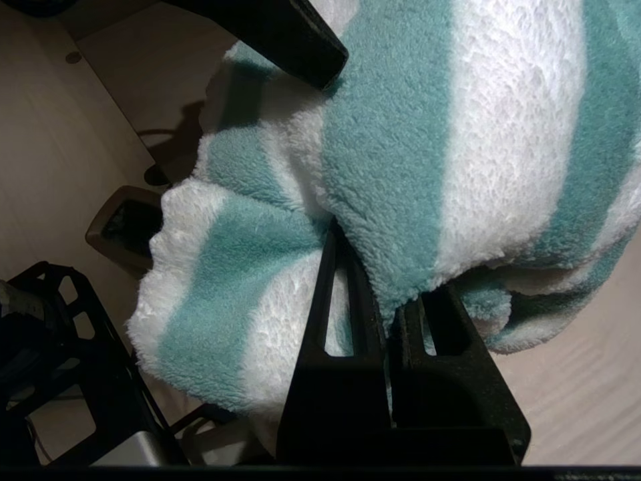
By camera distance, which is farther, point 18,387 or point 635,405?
point 18,387

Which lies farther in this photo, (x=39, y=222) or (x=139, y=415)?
(x=39, y=222)

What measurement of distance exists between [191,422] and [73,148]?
1.079 meters

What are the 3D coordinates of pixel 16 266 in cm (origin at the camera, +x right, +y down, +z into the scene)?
(-91.4, 7.9, 133.2)

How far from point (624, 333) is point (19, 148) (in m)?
1.802

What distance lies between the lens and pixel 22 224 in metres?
1.395

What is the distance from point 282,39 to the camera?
99 mm

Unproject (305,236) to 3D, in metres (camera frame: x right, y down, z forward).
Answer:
(-0.004, -0.001, 0.119)

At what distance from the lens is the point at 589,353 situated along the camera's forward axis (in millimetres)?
296

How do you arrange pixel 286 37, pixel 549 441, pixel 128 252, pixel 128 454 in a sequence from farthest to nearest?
pixel 128 252 > pixel 128 454 > pixel 549 441 > pixel 286 37

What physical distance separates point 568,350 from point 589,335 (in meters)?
0.020

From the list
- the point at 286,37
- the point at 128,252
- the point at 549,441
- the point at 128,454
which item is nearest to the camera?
the point at 286,37

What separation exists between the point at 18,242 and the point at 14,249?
25 mm

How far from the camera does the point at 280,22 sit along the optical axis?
0.097 meters

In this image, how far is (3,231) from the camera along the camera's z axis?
1.393 meters

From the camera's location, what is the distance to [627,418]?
0.275m

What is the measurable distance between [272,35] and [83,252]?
4.620 feet

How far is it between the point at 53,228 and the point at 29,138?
1.311ft

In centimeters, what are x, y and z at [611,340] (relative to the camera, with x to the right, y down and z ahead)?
(21.2, 7.3, 29.8)

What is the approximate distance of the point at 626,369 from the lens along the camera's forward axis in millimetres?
289

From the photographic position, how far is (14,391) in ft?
1.394

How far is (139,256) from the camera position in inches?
39.75

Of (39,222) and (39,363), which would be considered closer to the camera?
(39,363)
